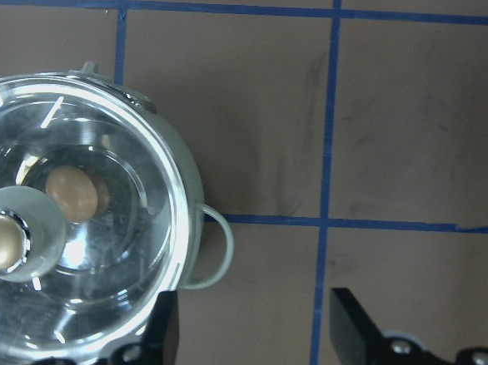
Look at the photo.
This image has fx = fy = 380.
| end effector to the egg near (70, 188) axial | 20 centimetres |
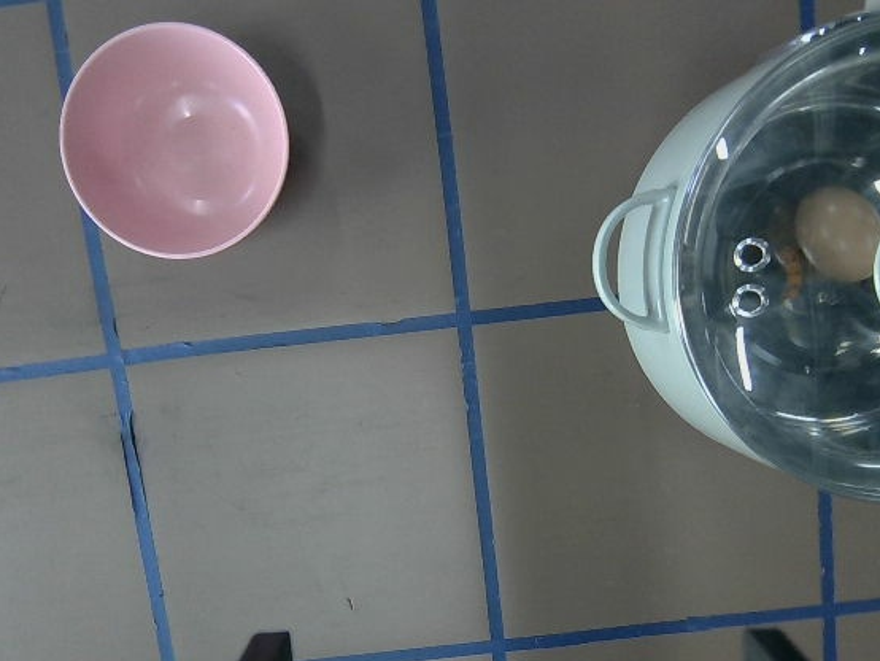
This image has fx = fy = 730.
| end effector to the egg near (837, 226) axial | 27 centimetres |
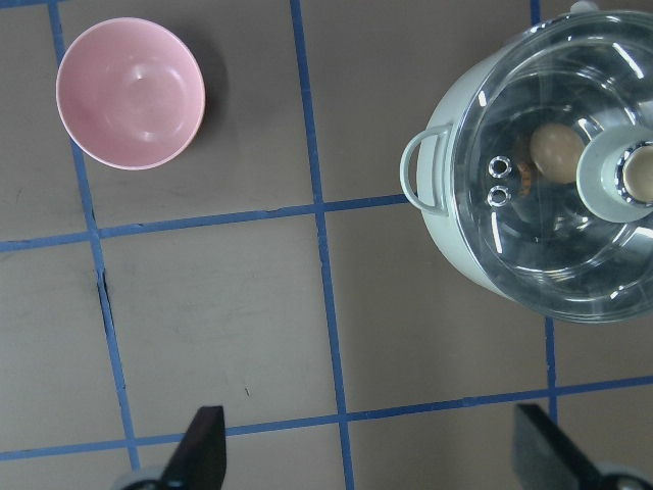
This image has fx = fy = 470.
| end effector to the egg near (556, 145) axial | 27 centimetres |
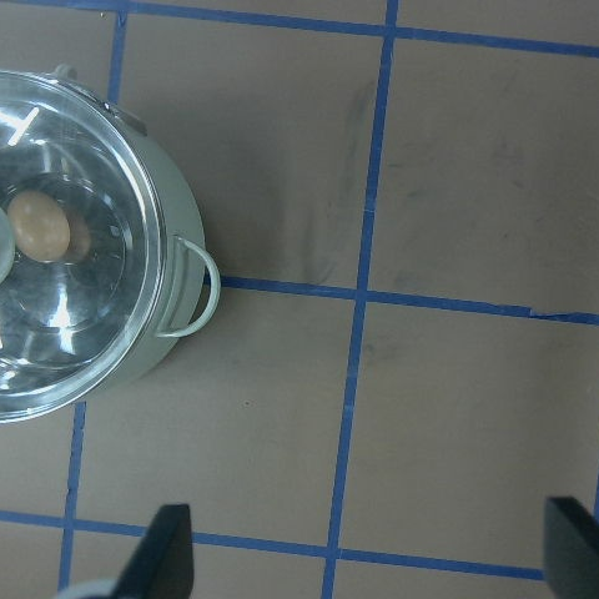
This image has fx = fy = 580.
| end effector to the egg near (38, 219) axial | 30 centimetres |
